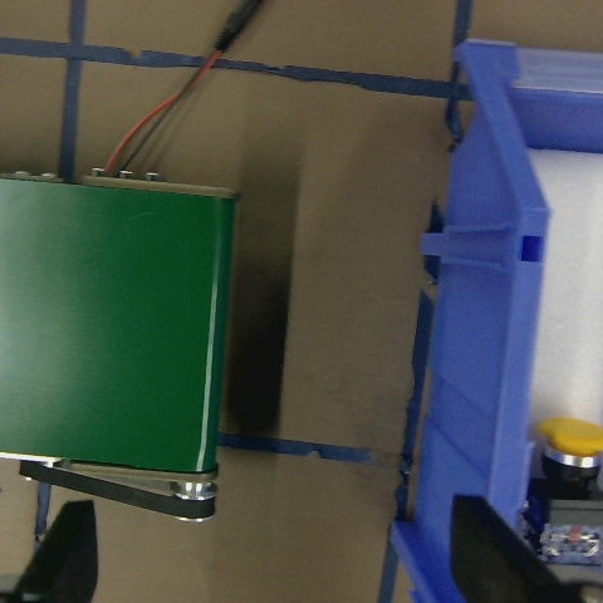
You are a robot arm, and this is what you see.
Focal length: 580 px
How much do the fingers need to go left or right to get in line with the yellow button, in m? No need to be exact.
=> 0.18 m to the right
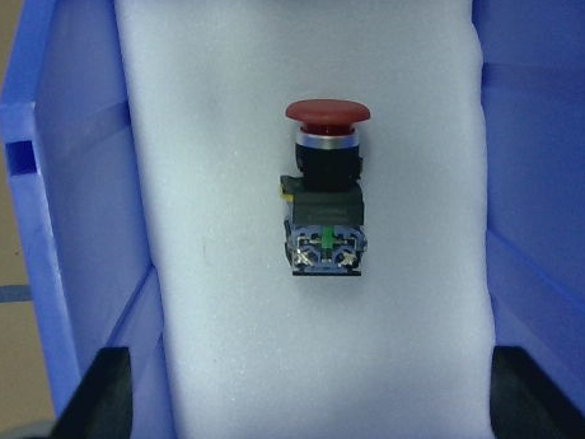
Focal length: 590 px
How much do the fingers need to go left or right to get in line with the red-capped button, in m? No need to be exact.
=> 0.01 m to the right
